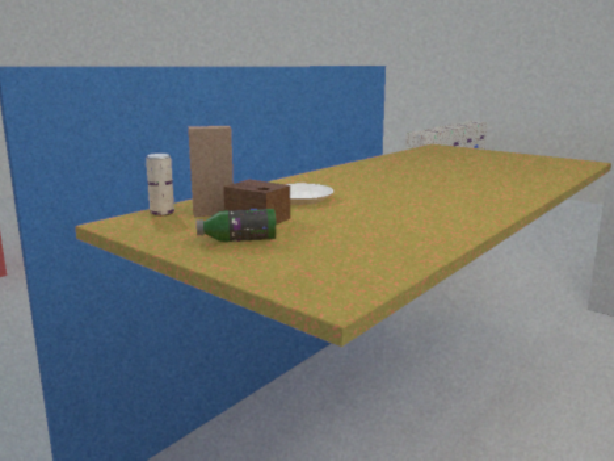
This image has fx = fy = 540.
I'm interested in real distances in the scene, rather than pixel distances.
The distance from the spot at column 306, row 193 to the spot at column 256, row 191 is 11.9 inches.
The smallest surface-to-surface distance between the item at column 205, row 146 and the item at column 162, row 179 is 1.7 inches.
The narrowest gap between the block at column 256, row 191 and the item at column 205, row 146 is 0.6 inches.
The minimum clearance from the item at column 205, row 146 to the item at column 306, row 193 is 4.4 inches.
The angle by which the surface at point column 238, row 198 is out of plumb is 0 deg.
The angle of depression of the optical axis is 18 deg.
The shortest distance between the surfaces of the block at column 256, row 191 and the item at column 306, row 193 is 3.2 inches.
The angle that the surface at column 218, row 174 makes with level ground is 90 deg.
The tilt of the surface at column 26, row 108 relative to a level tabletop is 90 deg.
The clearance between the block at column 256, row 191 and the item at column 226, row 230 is 1.4 inches.
